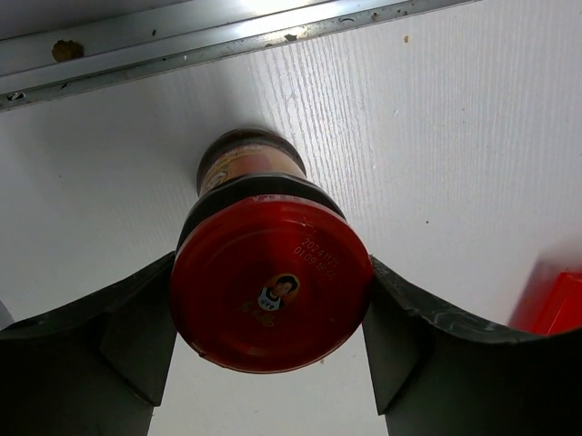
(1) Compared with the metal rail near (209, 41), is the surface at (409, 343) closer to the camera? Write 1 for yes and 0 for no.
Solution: 1
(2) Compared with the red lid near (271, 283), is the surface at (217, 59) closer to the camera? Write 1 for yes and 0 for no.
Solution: 0
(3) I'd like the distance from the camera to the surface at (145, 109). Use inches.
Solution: 8.3 in
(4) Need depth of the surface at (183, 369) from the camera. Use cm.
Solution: 29.3 cm
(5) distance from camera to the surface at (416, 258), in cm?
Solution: 28.3 cm
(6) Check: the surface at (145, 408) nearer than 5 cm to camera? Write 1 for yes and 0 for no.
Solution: 0
